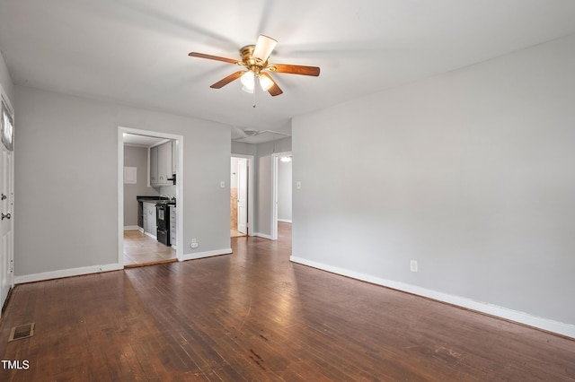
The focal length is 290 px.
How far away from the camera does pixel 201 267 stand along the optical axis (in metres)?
4.56

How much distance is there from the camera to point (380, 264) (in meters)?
3.74

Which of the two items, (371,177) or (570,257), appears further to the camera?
(371,177)

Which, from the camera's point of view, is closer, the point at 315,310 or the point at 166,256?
the point at 315,310

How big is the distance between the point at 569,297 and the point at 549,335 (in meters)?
0.37

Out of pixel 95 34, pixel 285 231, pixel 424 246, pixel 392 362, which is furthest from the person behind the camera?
pixel 285 231

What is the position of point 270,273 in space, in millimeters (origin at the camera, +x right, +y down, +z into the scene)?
(-244, 1206, 4270)

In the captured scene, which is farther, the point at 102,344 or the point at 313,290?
the point at 313,290

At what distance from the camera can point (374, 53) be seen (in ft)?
9.04

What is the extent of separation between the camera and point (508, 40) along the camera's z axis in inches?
100.0

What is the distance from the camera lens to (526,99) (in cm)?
268

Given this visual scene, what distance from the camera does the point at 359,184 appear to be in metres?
4.00

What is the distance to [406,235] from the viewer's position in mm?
3500

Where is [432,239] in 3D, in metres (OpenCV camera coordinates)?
(1.63, 0.55, 3.28)

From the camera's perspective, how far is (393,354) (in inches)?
84.5

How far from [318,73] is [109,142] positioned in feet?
11.2

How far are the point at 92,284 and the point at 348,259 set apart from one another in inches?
132

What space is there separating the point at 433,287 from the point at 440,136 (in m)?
1.68

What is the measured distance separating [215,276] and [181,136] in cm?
244

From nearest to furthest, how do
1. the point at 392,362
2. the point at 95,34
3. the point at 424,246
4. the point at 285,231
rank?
the point at 392,362 → the point at 95,34 → the point at 424,246 → the point at 285,231

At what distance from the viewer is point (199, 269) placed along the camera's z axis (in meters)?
4.45

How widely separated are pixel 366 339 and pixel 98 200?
397 centimetres

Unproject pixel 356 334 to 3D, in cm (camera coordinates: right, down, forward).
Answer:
(58, 121, 246)
